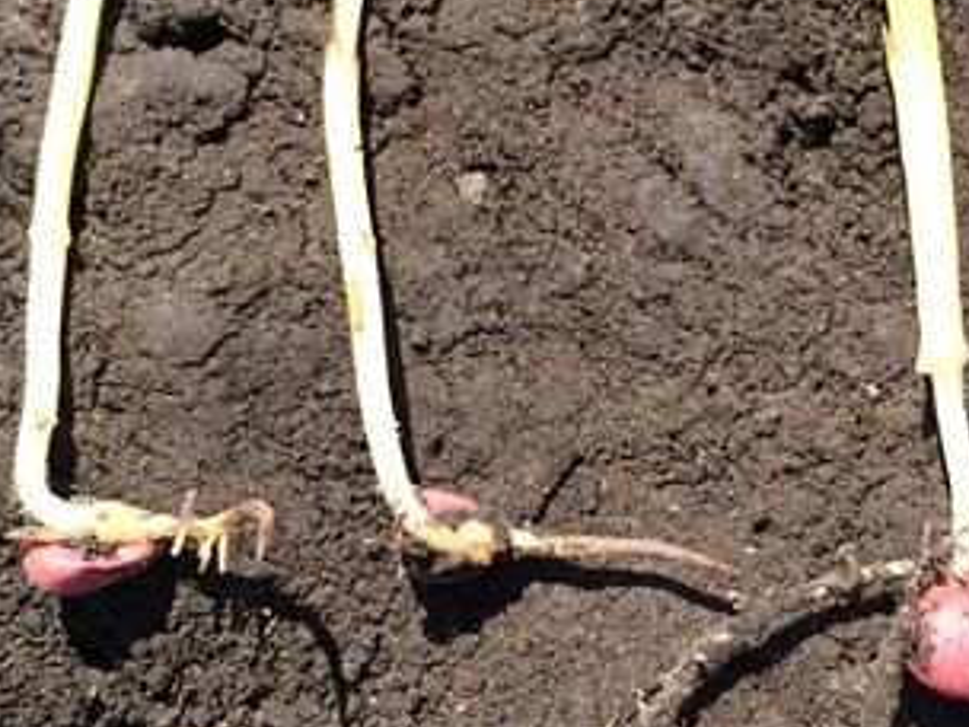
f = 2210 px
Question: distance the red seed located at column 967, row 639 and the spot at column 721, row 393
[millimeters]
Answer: Just about 30 millimeters.

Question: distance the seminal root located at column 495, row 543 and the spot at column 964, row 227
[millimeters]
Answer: Just about 50 millimeters.

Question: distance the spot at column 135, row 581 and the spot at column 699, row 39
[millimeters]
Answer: Just about 67 millimeters.

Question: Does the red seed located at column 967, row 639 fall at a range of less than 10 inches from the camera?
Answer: Yes.

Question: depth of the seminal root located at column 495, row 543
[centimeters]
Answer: I'd estimate 18.4 centimeters.

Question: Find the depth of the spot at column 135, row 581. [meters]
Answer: Depth: 0.188 meters.

